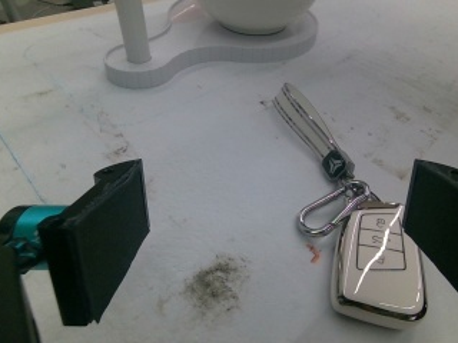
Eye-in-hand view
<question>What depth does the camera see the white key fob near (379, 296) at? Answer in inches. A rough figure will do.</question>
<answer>The depth is 5 in.</answer>
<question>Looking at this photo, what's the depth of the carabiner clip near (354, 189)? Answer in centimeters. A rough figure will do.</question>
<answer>Somewhere near 18 cm.</answer>
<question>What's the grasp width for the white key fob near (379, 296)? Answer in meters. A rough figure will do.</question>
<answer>About 0.04 m.</answer>
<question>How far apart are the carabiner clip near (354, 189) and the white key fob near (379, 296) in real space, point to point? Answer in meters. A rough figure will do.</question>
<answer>I'd say 0.06 m.</answer>
